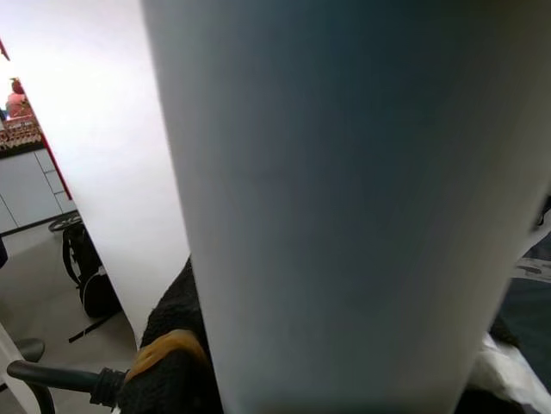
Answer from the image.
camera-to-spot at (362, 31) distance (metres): 0.04
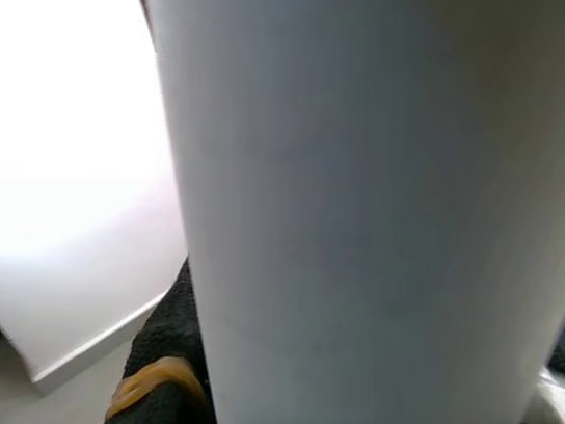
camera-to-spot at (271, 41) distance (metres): 0.04
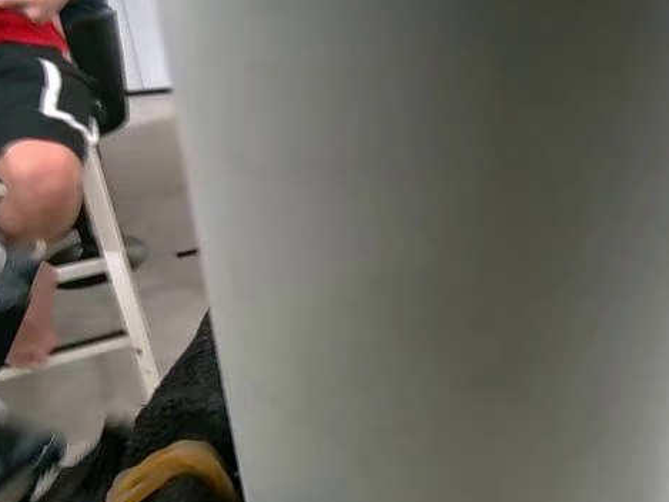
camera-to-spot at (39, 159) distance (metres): 0.89
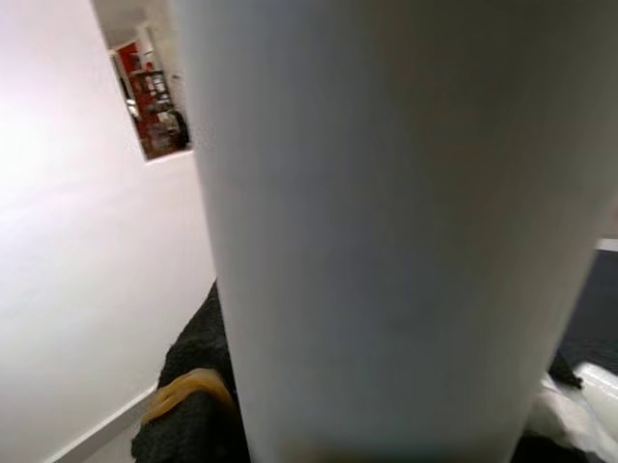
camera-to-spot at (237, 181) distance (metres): 0.05
